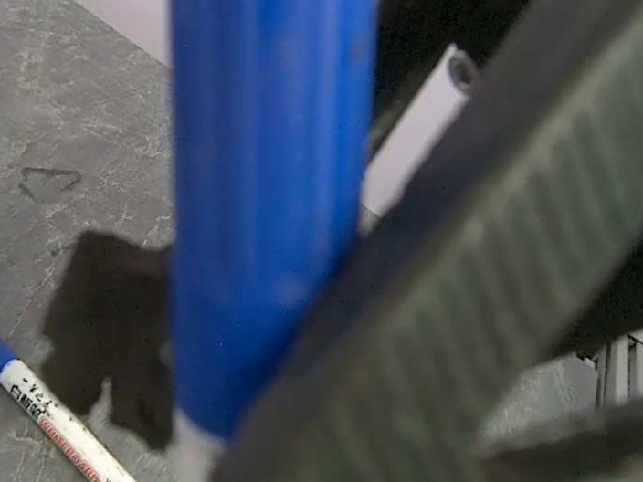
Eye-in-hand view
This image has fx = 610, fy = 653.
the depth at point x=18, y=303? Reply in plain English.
Point x=18, y=303 sits 33.1 centimetres from the camera.
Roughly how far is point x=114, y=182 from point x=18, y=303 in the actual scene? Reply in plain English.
The distance of point x=114, y=182 from point x=18, y=303 is about 13.7 centimetres.
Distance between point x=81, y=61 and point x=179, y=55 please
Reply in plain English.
The distance from point x=81, y=61 to point x=179, y=55 is 57.3 centimetres.
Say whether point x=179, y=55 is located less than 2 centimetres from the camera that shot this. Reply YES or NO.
NO
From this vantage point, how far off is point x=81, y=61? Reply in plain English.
From the lens, point x=81, y=61 is about 54.5 centimetres away.
